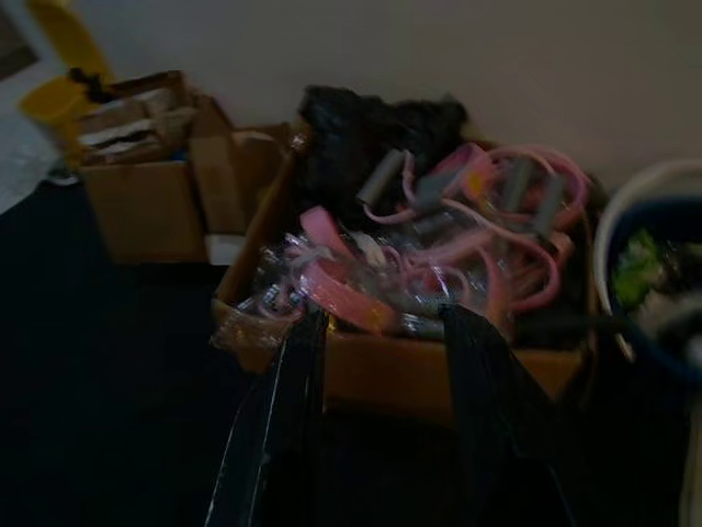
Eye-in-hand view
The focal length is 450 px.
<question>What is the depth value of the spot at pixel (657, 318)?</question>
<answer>57.5 centimetres</answer>
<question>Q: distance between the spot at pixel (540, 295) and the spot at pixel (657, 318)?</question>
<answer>15.5 centimetres</answer>
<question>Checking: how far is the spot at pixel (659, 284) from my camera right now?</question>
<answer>59.6 centimetres</answer>
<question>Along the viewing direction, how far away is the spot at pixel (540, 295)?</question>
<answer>57.9 centimetres</answer>
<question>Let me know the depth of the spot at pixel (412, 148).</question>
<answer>71.1 centimetres</answer>
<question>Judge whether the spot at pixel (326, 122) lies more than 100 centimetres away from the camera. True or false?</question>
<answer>false</answer>
